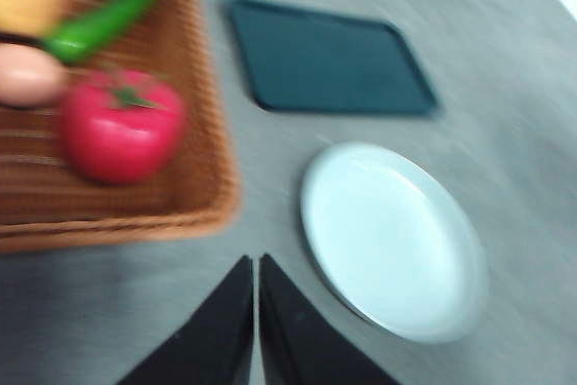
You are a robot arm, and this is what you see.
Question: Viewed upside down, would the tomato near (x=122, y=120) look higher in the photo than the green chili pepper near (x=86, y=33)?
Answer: Yes.

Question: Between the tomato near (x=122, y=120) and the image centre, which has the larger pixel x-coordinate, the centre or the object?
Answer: The centre.

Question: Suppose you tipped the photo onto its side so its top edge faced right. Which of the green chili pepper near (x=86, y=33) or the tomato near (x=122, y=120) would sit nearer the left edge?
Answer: The tomato.

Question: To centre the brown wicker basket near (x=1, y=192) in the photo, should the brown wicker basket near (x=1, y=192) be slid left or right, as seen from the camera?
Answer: Right.

